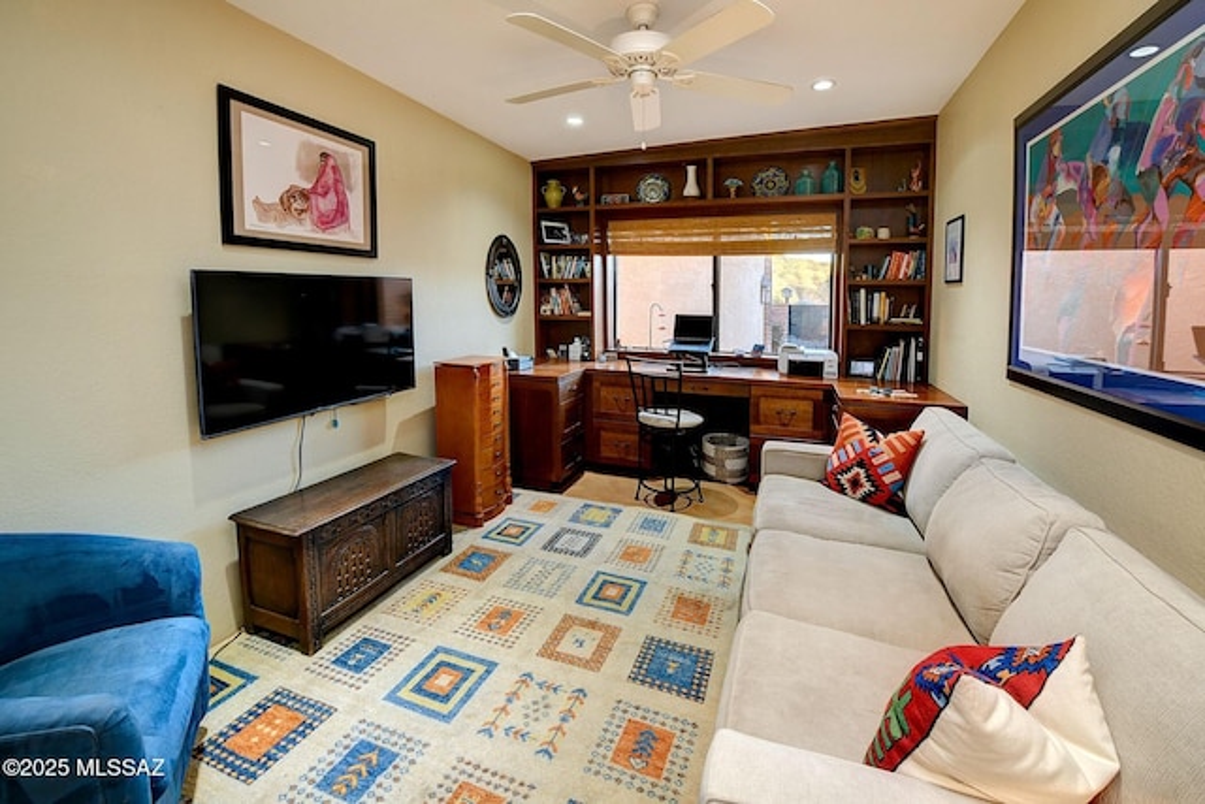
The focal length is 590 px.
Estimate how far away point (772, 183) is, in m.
4.438
